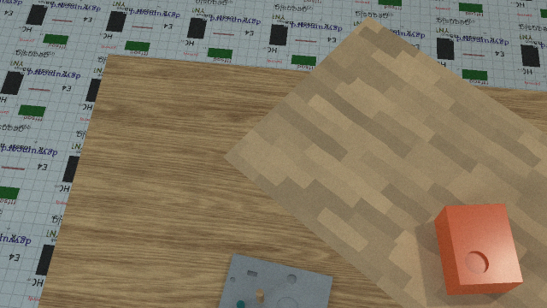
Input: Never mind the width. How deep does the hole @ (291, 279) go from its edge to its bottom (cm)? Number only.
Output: 0.5
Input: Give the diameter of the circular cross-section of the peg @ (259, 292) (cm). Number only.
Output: 1.0
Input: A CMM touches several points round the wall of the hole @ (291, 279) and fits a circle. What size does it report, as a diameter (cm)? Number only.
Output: 1.3
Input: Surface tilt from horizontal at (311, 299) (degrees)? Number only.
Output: 0
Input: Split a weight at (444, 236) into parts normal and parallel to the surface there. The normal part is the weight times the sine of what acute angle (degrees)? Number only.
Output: 0
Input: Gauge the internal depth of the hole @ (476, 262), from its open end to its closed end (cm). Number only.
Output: 0.6
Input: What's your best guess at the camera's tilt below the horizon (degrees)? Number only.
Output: 64
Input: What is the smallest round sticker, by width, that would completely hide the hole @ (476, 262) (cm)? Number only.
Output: 2.9
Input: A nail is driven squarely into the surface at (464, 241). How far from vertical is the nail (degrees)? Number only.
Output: 0
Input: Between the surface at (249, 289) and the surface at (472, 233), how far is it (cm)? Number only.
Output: 29.4
